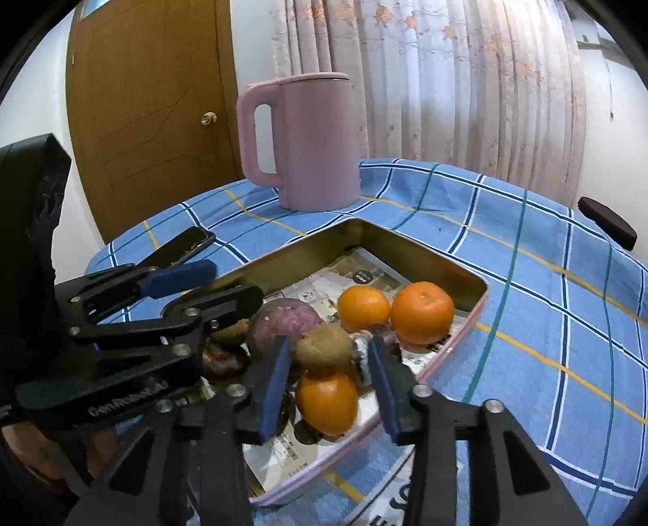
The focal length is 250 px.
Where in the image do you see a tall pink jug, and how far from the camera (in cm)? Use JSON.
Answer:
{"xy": [308, 141], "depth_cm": 31.3}

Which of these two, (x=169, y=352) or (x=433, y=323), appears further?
(x=433, y=323)

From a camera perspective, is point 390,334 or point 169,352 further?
point 390,334

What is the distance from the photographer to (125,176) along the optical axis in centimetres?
68.4

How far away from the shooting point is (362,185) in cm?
42.8

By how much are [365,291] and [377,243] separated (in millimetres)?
74

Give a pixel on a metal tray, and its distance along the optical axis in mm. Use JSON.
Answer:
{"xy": [421, 251], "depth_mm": 194}

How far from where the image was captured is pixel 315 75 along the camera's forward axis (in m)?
0.249

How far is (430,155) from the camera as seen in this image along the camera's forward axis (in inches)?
40.22

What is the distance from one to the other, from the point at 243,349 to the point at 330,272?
11.9cm

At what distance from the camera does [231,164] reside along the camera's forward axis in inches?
36.60

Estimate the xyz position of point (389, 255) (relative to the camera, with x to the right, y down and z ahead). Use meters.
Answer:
(0.059, -0.022, 0.229)

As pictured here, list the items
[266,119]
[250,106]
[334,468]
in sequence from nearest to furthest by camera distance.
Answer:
[334,468] → [250,106] → [266,119]

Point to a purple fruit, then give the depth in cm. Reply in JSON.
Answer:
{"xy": [279, 323], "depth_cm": 13.8}

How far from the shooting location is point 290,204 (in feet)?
1.241

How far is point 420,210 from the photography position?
0.340 metres

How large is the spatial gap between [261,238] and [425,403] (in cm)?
28.0

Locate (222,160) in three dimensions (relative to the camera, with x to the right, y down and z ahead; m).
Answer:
(-0.441, -0.502, 0.897)

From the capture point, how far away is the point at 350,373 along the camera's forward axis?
5.02 inches

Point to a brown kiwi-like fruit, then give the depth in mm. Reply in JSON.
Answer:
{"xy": [324, 348], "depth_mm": 116}

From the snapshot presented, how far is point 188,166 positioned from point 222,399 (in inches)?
41.73

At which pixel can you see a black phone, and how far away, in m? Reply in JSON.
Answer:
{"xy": [182, 247], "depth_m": 0.308}
